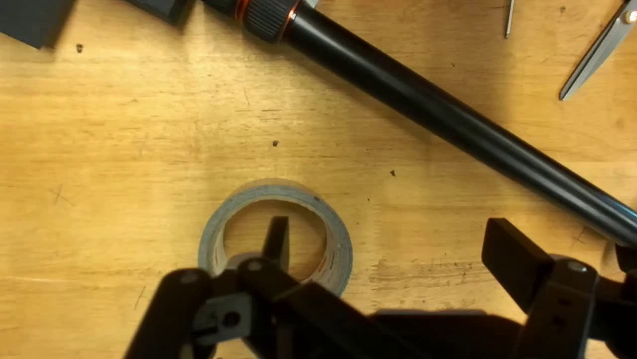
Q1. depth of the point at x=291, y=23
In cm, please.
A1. 22 cm

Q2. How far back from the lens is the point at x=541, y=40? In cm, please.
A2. 29 cm

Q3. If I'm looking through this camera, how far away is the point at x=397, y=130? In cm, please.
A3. 28 cm

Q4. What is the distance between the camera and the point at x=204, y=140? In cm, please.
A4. 26 cm

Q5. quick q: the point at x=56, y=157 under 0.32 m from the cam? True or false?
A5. true

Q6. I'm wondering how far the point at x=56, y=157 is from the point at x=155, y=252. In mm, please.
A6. 90 mm

